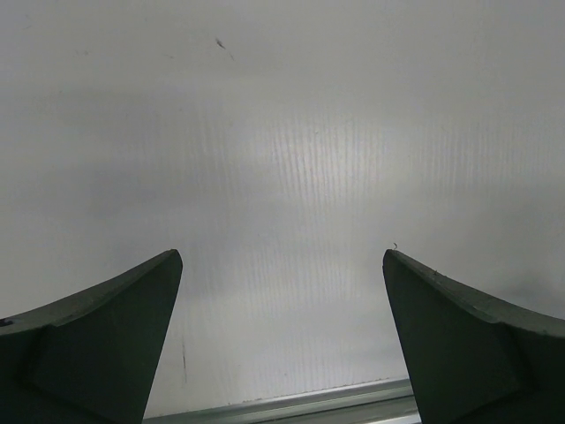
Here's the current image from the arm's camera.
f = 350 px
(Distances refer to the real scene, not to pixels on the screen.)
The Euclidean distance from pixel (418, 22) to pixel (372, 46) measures 39 mm.
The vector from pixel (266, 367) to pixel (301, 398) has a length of 44 mm.
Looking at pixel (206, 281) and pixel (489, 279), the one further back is pixel (489, 279).
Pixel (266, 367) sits 276 mm from the camera.
